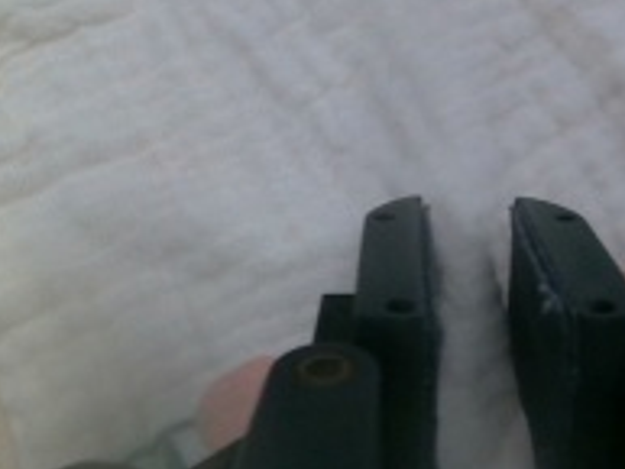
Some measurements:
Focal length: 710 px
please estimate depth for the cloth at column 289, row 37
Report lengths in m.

~0.13 m

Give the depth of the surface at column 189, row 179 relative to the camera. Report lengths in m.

~0.13 m

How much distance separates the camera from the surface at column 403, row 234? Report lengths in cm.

~9 cm

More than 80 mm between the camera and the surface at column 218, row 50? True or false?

true

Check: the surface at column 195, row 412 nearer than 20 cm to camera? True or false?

true

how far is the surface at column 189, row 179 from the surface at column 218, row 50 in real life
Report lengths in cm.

~3 cm

